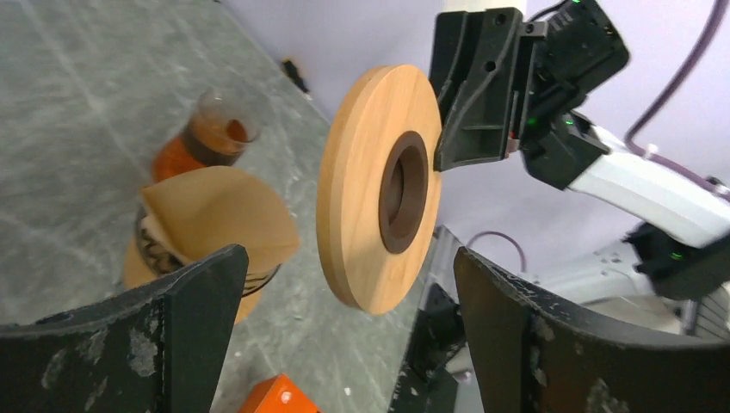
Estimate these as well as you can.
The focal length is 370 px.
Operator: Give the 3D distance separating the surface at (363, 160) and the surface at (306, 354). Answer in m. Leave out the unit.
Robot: 0.400
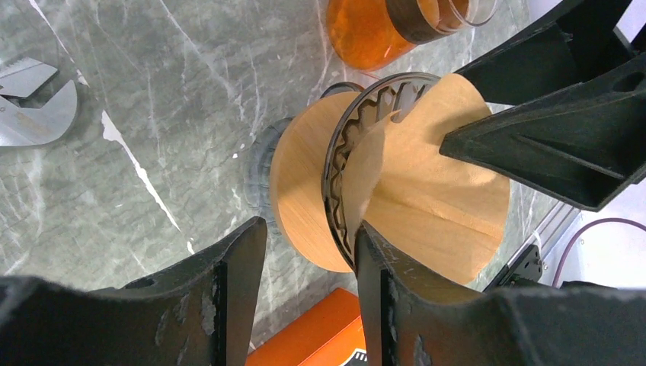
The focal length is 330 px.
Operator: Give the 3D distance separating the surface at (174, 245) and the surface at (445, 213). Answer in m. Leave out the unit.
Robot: 0.205
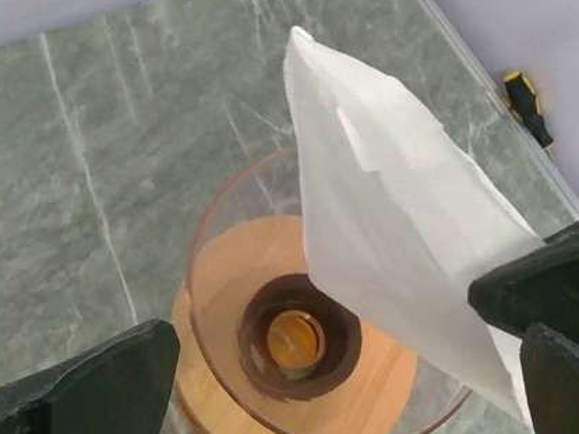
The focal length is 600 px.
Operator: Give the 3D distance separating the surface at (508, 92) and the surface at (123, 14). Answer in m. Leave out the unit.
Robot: 0.362
